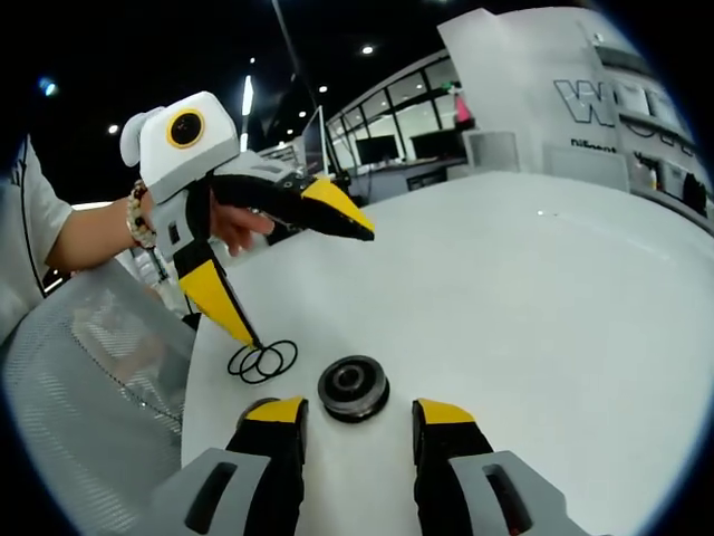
Say which is nearer to the lens: the spot at (396, 105) or the spot at (224, 150).
The spot at (224, 150).
camera to the spot at (322, 91) distance pls
119.8 inches.
Quick one: depth of the spot at (483, 441)?
2.4 inches.
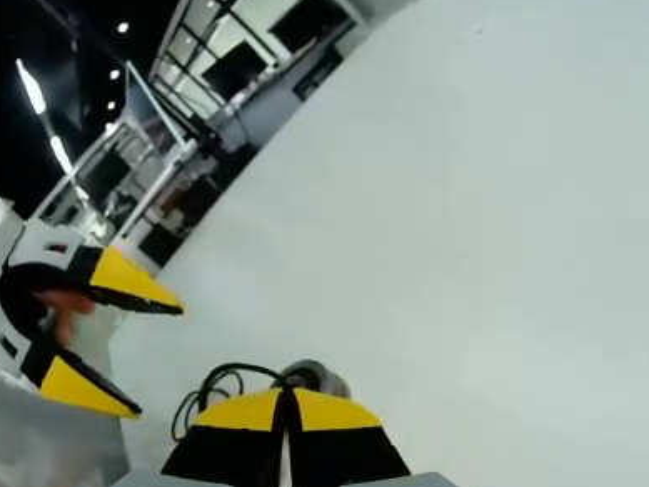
Say which is nearer to the lens: the spot at (84, 274) or the spot at (262, 291).
The spot at (84, 274).
camera to the spot at (25, 244) distance pls
5.8 inches.
Quick one: depth of the spot at (484, 29)?
14.4 inches.
